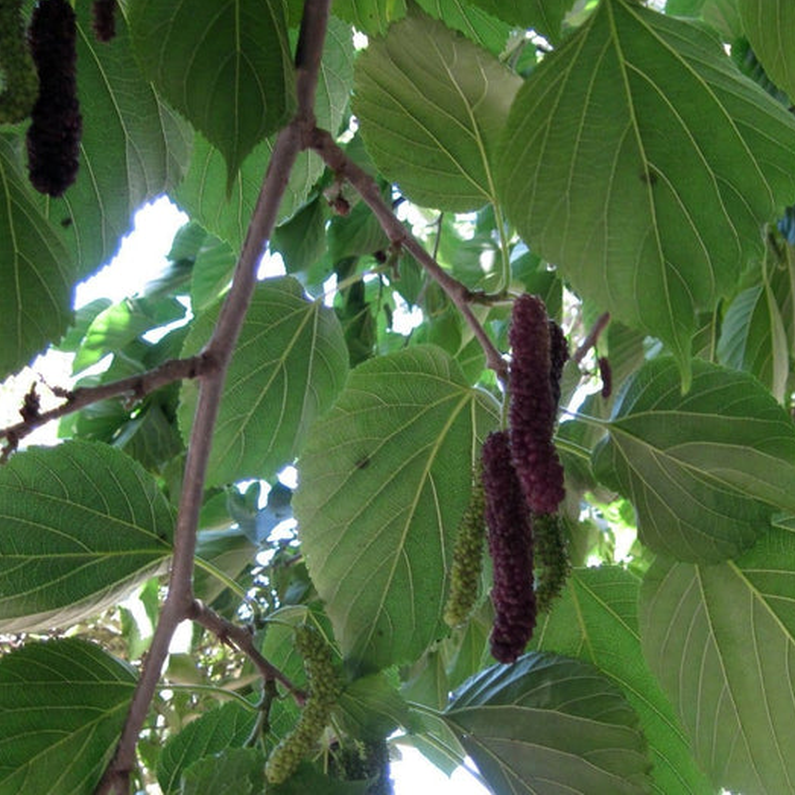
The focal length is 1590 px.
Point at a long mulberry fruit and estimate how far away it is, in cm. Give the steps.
Pixel: (506, 551)
Edge pixels: (497, 432), (516, 657)
Apparent size = sqrt((516 - 497)^2 + (657 - 432)^2) = 226 px
Actual size: about 7.6 cm
Depth = focal length * actual size / apparent size = 1590 * 7.6 / 226 = 53.5 cm
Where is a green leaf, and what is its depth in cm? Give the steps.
Pixel: (388, 499)
Edge pixels: (361, 672), (415, 347)
Apparent size = sqrt((415 - 361)^2 + (672 - 347)^2) = 329 px
Actual size: about 13.2 cm
Depth = focal length * actual size / apparent size = 1590 * 13.2 / 329 = 63.8 cm
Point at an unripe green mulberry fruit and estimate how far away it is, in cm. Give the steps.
Pixel: (312, 707)
Edge pixels: (283, 782), (324, 639)
Apparent size = sqrt((324 - 283)^2 + (782 - 639)^2) = 149 px
Actual size: about 5.4 cm
Depth = focal length * actual size / apparent size = 1590 * 5.4 / 149 = 57.6 cm
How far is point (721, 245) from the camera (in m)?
0.542
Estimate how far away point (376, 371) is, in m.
0.641
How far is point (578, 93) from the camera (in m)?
0.555
